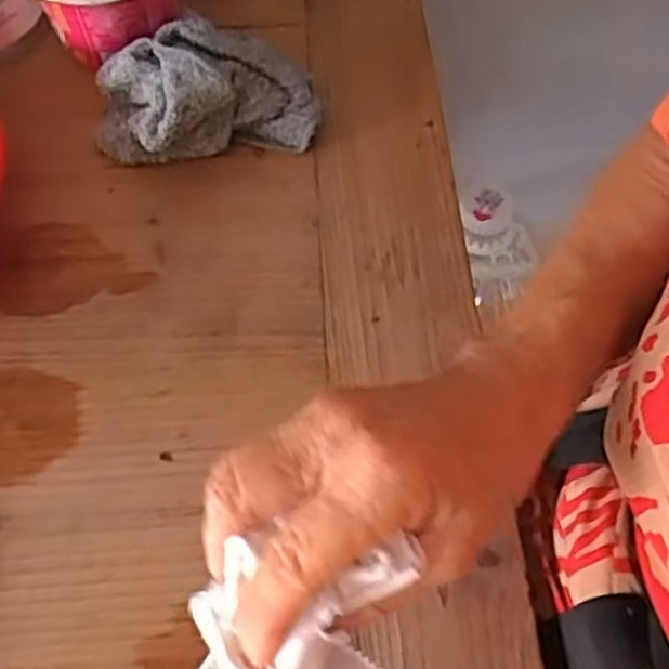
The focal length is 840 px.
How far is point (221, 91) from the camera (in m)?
0.479
